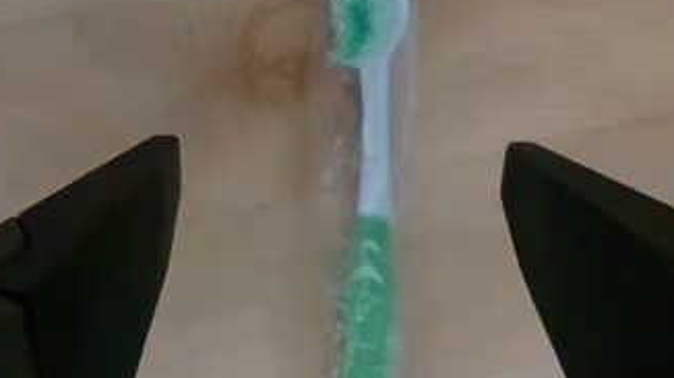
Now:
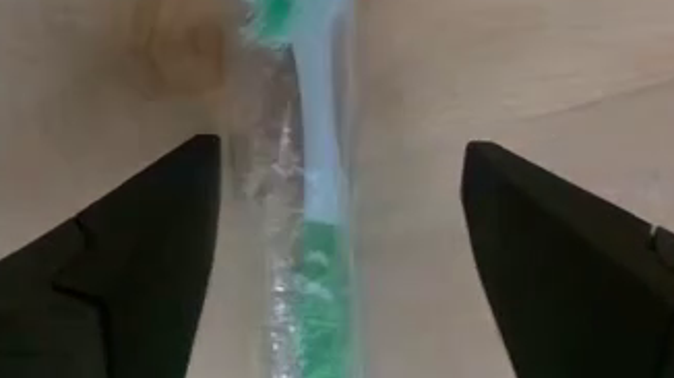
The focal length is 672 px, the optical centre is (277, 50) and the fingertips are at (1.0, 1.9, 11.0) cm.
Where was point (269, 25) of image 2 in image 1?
[349, 52]
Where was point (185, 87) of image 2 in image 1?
[274, 99]
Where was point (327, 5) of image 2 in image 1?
[391, 39]
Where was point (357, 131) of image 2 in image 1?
[414, 139]
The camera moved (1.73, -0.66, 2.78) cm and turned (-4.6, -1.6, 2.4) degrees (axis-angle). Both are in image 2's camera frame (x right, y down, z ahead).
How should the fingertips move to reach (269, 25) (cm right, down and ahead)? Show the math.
In image 1: (349, 52)
Lens distortion: small
With the camera's turn undone = (349, 52) rotated by (4.6, 1.6, -2.4) degrees = (367, -6)
Disparity in x = 367 - 269 = 98 px
Pixels from centre = 367 - 277 = 90 px
Depth = (focal length · move right - pixels from centre · move ahead) / disparity = (672 · 1.73 - 90 · 2.78) / 98 = (1162.56 - 250.2) / 98 = 912.36 / 98 = 9.3 cm
Right of the camera = (x - centre x) · depth / focal length = (269 - 277) · 9.3 / 672 = -0.1 cm
Down from the camera = (y - centre y) · depth / focal length = (25 - 50) · 9.3 / 672 = -0.3 cm
Offset = (right, down, depth) - fingertips = (-0.1, -0.3, 9.3) - (1.0, 1.9, 11.0) = (-1.1, -2.2, -1.7) cm
Would the fingertips close on that exact spot? no
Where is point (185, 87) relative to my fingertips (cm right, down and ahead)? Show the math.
In image 1: (274, 99)
Lens distortion: small
With the camera's turn undone = (274, 99) rotated by (4.6, 1.6, -2.4) degrees = (294, 45)
Disparity in x = 294 - 185 = 109 px
Pixels from centre = 294 - 277 = 17 px
Depth = (focal length · move right - pixels from centre · move ahead) / disparity = (672 · 1.73 - 17 · 2.78) / 109 = (1162.56 - 47.26) / 109 = 1115.3 / 109 = 10.2 cm
Right of the camera = (x - centre x) · depth / focal length = (185 - 277) · 10.2 / 672 = -1.4 cm
Down from the camera = (y - centre y) · depth / focal length = (87 - 50) · 10.2 / 672 = 0.6 cm
Offset = (right, down, depth) - fingertips = (-1.4, 0.6, 10.2) - (1.0, 1.9, 11.0) = (-2.4, -1.3, -0.8) cm
Would the fingertips close on that exact spot? maybe
